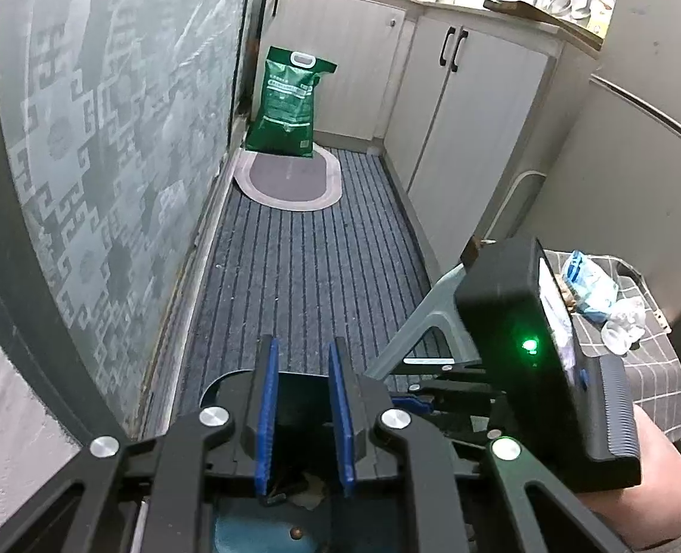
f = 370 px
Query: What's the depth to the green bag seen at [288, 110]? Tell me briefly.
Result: The green bag seen at [288, 110] sits about 128.4 centimeters away.
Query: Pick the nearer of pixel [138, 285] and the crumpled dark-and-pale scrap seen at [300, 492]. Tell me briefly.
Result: Going with pixel [138, 285].
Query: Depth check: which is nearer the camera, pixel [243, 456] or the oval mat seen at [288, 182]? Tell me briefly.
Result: It looks like pixel [243, 456] is nearer.
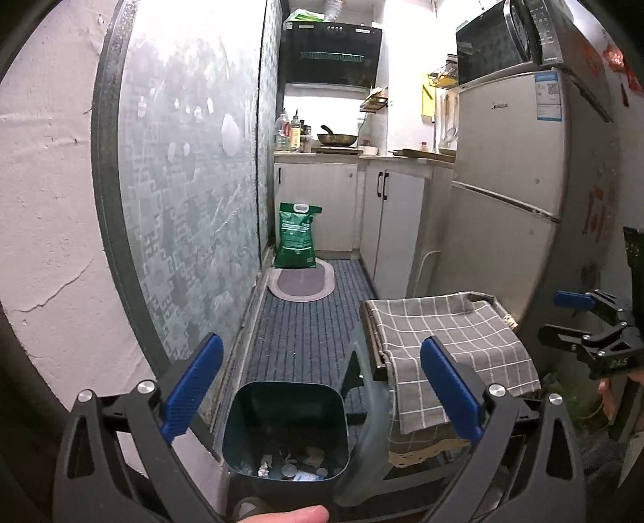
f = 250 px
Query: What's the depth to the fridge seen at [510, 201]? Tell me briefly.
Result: The fridge seen at [510, 201] sits about 39.8 centimeters away.
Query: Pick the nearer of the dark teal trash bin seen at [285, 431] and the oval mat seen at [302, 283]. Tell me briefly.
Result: Going with the dark teal trash bin.
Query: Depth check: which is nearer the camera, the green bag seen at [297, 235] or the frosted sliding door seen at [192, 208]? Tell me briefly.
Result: It looks like the frosted sliding door is nearer.
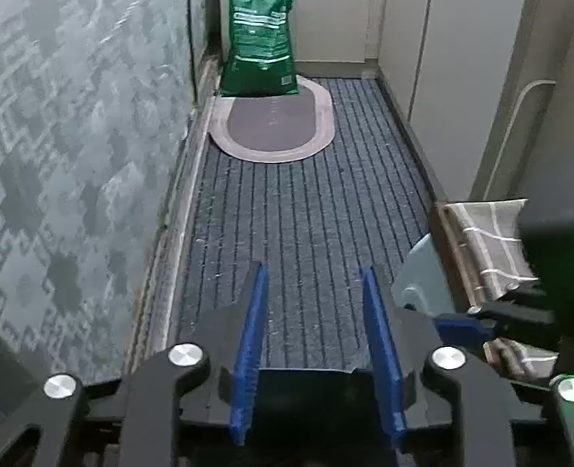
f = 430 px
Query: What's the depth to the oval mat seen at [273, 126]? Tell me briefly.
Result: The oval mat seen at [273, 126] sits about 128.0 centimeters away.
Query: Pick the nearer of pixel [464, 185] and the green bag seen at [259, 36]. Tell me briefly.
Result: Going with pixel [464, 185].
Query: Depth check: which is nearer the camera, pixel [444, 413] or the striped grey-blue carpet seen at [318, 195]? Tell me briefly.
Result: It looks like pixel [444, 413] is nearer.
